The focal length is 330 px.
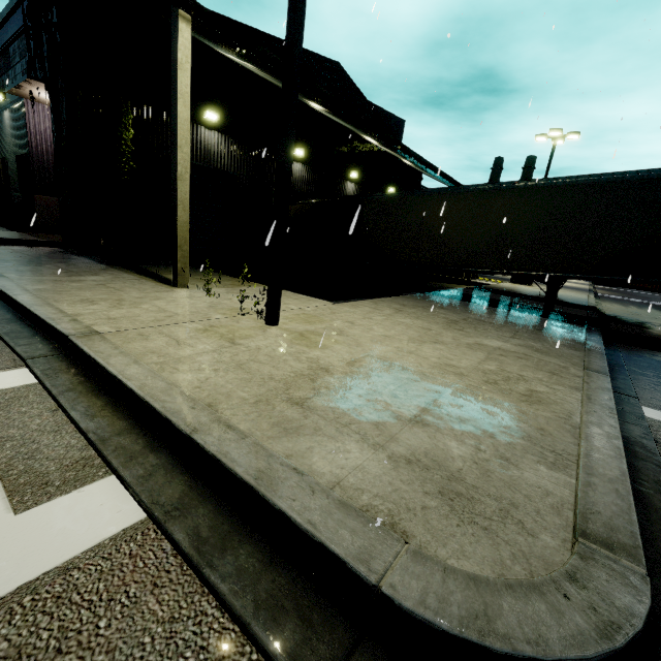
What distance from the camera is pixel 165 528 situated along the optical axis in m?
1.92

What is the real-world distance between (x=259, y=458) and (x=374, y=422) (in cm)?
111

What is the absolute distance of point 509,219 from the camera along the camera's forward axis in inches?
409

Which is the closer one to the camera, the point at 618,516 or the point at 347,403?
the point at 618,516

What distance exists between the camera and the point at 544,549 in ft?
6.06

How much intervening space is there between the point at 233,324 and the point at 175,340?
113 cm

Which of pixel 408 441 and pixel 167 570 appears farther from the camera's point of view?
pixel 408 441

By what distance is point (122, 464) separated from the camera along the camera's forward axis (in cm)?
234

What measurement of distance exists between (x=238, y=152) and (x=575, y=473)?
51.8 feet

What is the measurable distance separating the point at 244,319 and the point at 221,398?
9.28 ft

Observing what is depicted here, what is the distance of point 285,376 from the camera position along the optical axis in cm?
365

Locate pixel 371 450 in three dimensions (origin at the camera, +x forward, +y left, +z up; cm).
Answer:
(253, -31, -92)

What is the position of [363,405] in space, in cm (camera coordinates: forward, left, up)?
(322, -32, -73)

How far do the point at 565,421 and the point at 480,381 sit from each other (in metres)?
1.00

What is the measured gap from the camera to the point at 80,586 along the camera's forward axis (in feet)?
5.32

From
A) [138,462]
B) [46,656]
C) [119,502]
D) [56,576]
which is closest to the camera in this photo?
[46,656]

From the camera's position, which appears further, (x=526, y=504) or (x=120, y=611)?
(x=526, y=504)

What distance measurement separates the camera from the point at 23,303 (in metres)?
4.93

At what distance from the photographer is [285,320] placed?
5969 mm

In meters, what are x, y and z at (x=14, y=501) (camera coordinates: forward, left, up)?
(2.03, 1.94, -1.05)

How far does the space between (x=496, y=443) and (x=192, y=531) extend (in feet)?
7.96

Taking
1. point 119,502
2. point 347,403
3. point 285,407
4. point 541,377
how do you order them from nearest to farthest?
point 119,502, point 285,407, point 347,403, point 541,377

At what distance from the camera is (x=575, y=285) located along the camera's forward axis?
34312 mm
